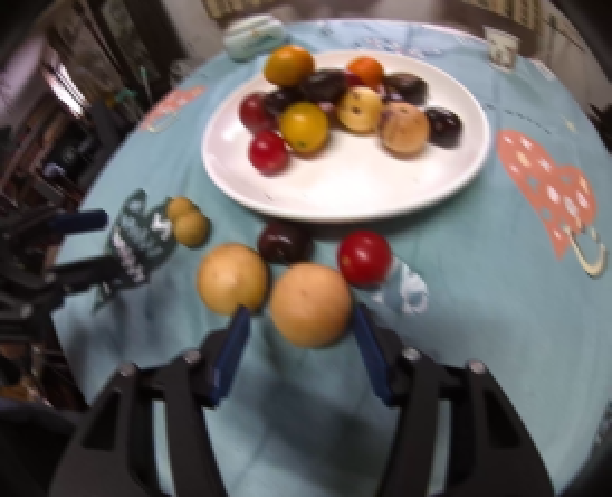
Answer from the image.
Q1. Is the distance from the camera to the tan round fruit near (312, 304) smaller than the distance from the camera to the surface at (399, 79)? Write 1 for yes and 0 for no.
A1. 1

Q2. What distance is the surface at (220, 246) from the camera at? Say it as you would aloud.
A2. Five inches

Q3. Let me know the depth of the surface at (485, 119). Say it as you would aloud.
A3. Five inches

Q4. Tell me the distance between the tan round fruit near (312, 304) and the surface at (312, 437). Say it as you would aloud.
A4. Three inches

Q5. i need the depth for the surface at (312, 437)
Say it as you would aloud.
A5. Four inches

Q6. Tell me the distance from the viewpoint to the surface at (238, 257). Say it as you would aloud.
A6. Five inches

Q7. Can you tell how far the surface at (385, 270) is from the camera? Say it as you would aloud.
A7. Five inches

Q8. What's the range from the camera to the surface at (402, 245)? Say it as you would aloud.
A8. Five inches

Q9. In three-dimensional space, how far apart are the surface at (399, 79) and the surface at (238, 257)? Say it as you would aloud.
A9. Eight inches

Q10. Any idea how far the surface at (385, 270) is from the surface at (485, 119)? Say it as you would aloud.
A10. Six inches

